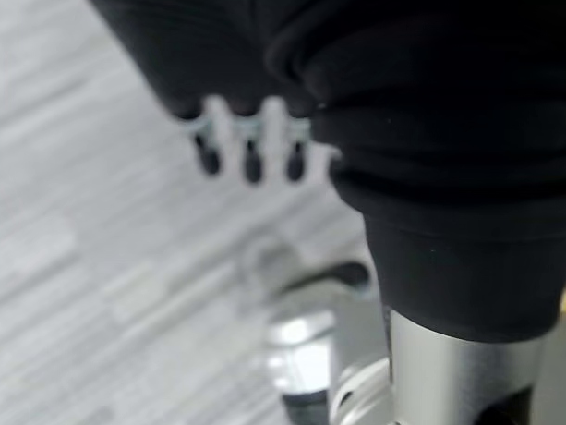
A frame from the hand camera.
Of the two, pixel (314, 186) and pixel (456, 263), the one nearest the camera is pixel (456, 263).
Measured point to point, pixel (537, 311) and pixel (533, 345) are 0.6 inches apart.
The distance between the lens and pixel (537, 311) is 3.8 inches.
Between pixel (520, 303) and pixel (540, 340), the distance is 0.9 inches.
As the crow flies, pixel (456, 263) to pixel (537, 260) is 0.9 inches.
In this image, the depth of pixel (537, 260) is roughly 3.5 inches.
Along the camera's viewing axis, pixel (533, 345) is 3.9 inches out.
The camera sees pixel (540, 340) at a depth of 4.0 inches.
